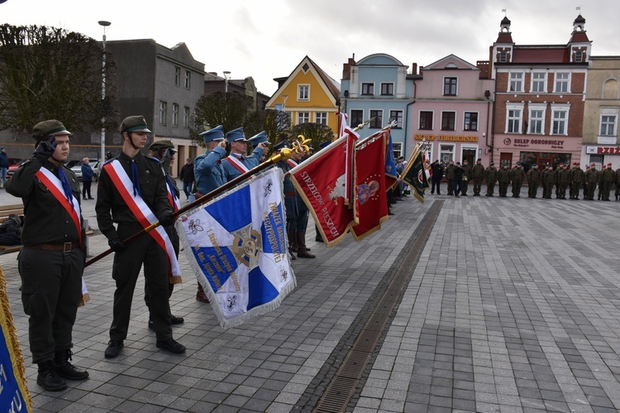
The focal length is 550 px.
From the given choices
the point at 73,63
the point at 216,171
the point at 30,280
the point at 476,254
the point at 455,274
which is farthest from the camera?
the point at 73,63

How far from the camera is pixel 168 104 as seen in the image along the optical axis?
4303 cm

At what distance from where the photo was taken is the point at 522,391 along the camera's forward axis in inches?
174

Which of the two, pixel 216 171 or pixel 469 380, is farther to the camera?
pixel 216 171

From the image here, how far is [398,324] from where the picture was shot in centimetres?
615

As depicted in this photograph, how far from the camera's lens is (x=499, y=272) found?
360 inches

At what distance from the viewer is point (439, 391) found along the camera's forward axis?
4.41 meters

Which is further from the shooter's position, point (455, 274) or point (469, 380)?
point (455, 274)

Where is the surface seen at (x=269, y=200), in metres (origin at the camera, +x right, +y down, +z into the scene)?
(-0.37, -0.05, 5.06)

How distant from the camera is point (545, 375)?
4.77 m

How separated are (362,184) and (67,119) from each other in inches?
556

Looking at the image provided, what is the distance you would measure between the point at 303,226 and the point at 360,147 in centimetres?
232

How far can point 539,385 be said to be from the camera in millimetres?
4547

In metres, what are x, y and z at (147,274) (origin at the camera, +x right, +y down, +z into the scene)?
(-1.51, 0.63, 5.06)

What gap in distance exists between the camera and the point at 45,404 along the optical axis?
13.1ft

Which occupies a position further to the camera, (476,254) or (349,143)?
(476,254)

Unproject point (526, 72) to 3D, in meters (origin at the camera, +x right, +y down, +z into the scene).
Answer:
(19.17, -11.88, 48.38)

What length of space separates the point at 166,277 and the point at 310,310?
212 centimetres

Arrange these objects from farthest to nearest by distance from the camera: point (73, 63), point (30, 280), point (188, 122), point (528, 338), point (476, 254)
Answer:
point (188, 122) > point (73, 63) > point (476, 254) > point (528, 338) > point (30, 280)

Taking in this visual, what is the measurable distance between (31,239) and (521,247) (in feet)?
33.9

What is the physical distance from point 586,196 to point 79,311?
28.7 meters

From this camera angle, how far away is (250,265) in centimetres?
492

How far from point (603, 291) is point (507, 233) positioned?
629 centimetres
